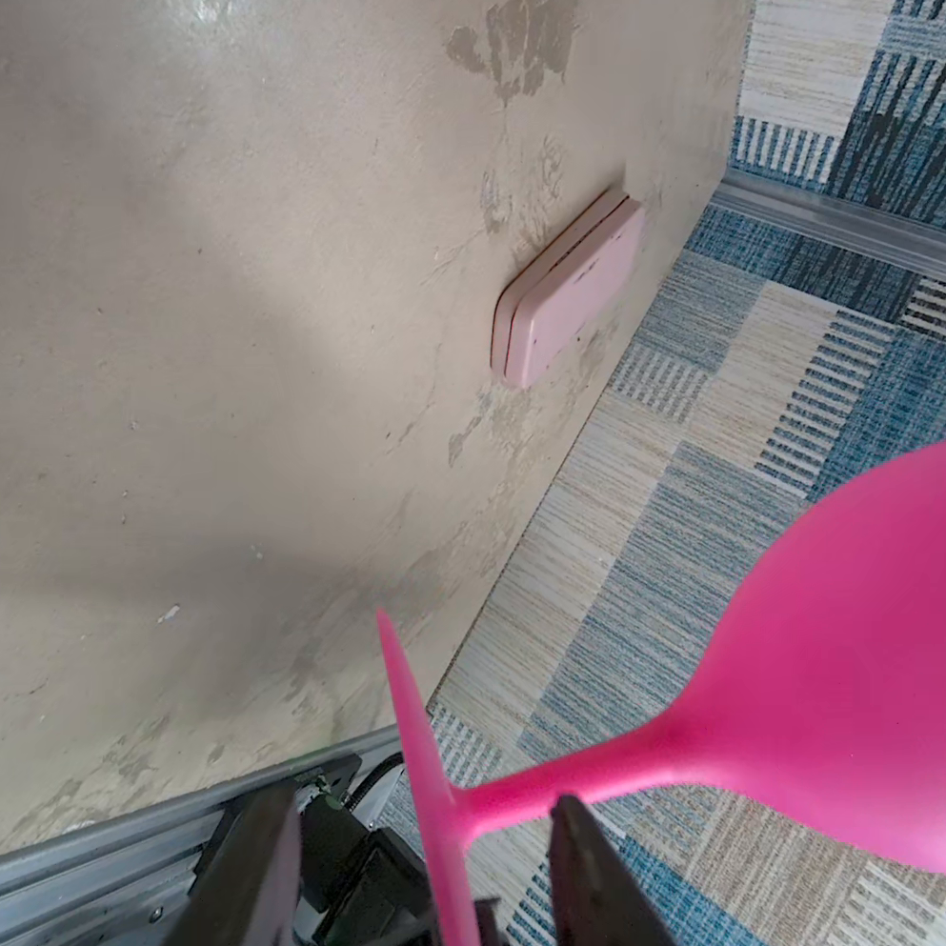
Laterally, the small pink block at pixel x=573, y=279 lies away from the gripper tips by 9.7 cm to the right.
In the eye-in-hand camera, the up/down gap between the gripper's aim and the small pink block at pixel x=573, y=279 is 0.2 cm up.
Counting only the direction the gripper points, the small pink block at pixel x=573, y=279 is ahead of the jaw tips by 36.3 cm.
